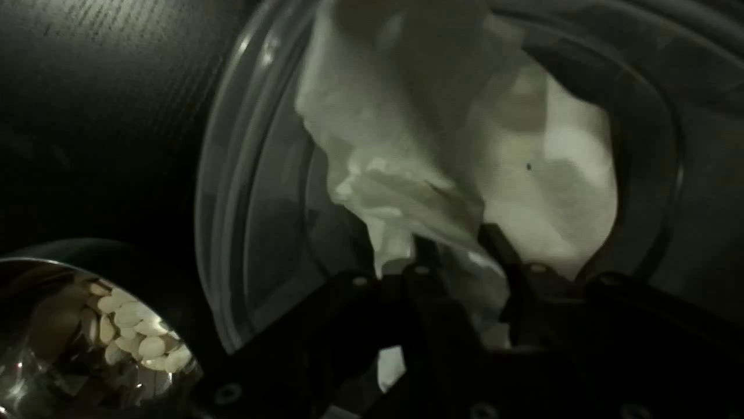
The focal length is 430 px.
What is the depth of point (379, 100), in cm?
14.5
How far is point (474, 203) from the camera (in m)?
0.162
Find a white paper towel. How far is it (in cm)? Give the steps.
Location: (377, 110)
Edge pixels: (365, 223), (528, 56)
Size in pixels = sqrt((528 - 365)^2 + (223 - 56)^2) = 233 px
Real size ≈ 8.7 cm
Depth = focal length * real size / size in pixels = 430 * 8.7 / 233 = 16.1 cm
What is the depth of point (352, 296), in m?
0.114
